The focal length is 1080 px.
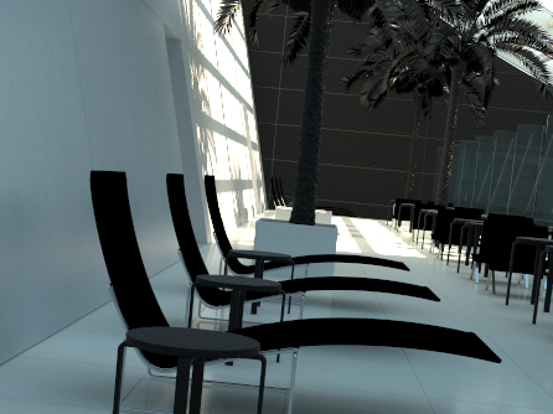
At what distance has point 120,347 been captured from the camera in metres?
4.42

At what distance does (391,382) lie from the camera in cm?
667

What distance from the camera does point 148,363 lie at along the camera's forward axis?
17.0 ft

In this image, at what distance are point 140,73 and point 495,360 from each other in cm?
843

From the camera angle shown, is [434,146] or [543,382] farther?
[434,146]

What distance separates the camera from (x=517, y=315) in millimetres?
11223

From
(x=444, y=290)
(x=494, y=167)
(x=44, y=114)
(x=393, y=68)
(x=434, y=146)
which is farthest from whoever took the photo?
(x=434, y=146)

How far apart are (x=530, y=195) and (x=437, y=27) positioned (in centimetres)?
741

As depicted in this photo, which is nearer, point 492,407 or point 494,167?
point 492,407

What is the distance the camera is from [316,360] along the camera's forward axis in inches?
285

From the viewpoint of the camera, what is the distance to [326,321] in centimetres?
591

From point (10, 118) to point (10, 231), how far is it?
0.81 m

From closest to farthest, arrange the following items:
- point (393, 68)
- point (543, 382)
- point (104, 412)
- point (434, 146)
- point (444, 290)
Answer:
point (104, 412)
point (543, 382)
point (444, 290)
point (393, 68)
point (434, 146)

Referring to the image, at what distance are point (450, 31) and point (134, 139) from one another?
1485cm

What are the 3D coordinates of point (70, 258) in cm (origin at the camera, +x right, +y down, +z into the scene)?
(-154, 39, 804)

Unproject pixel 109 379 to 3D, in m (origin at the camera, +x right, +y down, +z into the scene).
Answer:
(-0.93, 0.96, 5.93)

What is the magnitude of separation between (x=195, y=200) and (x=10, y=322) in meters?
11.2

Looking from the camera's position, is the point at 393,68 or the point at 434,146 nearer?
the point at 393,68

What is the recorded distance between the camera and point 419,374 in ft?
23.1

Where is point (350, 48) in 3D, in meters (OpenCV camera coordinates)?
(2.36, -5.01, 35.29)

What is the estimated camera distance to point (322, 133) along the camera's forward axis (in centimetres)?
3819

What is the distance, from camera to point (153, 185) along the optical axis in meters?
12.6

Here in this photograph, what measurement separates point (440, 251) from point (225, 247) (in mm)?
9132
